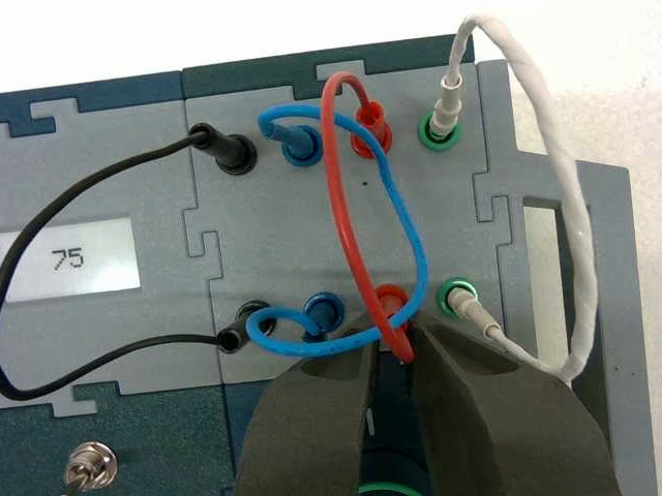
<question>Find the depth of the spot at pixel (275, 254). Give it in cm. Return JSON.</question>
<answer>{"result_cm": 15.5}</answer>
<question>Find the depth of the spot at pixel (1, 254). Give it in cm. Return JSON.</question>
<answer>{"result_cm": 16.3}</answer>
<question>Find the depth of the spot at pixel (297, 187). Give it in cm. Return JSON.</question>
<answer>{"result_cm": 15.3}</answer>
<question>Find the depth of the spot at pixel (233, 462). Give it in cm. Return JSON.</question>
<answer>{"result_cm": 16.0}</answer>
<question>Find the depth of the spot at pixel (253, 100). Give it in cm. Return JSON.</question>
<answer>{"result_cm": 15.3}</answer>
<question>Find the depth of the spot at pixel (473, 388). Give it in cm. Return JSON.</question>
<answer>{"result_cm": 8.1}</answer>
